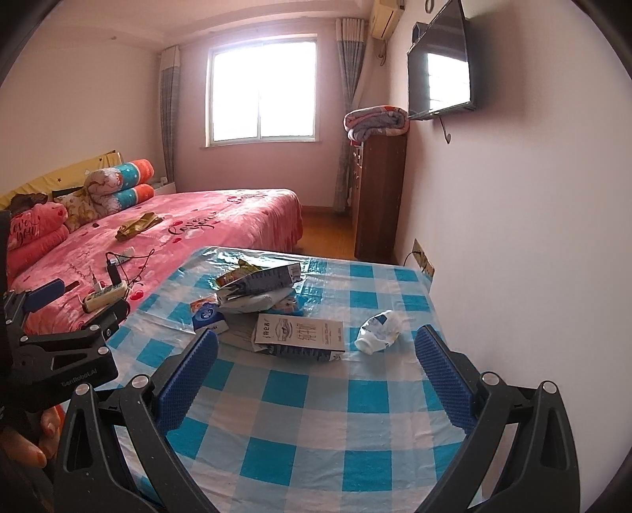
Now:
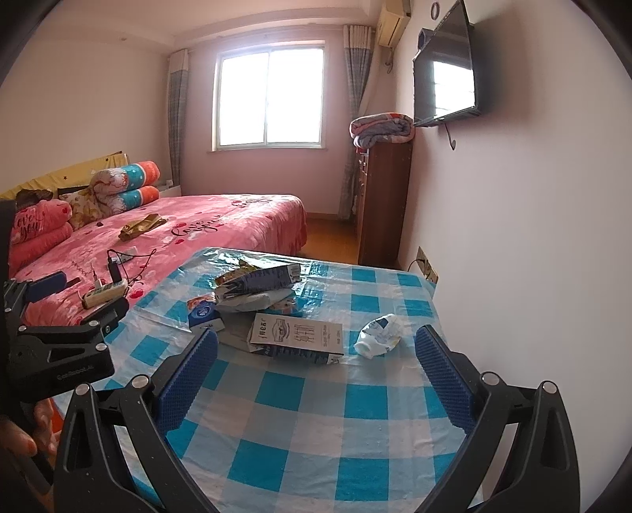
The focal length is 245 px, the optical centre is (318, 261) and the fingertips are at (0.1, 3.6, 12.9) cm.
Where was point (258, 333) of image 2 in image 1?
[262, 333]
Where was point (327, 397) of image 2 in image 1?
[331, 393]
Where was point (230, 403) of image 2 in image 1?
[237, 403]
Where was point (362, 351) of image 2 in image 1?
[362, 347]
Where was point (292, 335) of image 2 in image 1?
[295, 334]
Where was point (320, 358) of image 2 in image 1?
[323, 355]
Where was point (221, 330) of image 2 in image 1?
[224, 331]
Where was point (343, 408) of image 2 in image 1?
[346, 403]
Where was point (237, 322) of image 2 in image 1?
[241, 323]
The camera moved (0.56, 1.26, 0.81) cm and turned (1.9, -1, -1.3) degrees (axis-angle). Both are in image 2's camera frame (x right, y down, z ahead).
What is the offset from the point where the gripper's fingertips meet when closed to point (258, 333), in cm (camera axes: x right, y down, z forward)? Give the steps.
In image 1: (262, 333)
Lens distortion: small
Without the rotation = (262, 333) rotated by (-1.9, 1, 1.3) degrees = (264, 340)
Shift in y = 340 - 333 = 7 px, too small to triangulate
Depth by eye: about 31.6 cm
Right of the camera: about -8.1 cm
Down from the camera: about 9.8 cm
Offset = (right, down, depth) - fingertips = (-8.1, 9.8, 31.6) - (0.1, 3.6, 12.9) = (-8.2, 6.2, 18.7) cm
If I closed now, would that point be between the fingertips? no
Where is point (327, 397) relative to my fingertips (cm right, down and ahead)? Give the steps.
In image 1: (331, 393)
Lens distortion: too large to triangulate
Depth by eye: about 27.7 cm
Right of the camera: about 1.1 cm
Down from the camera: about 17.4 cm
Offset = (right, down, depth) - fingertips = (1.1, 17.4, 27.7) - (0.1, 3.6, 12.9) = (1.0, 13.8, 14.8) cm
If I closed now, would that point be between the fingertips? no
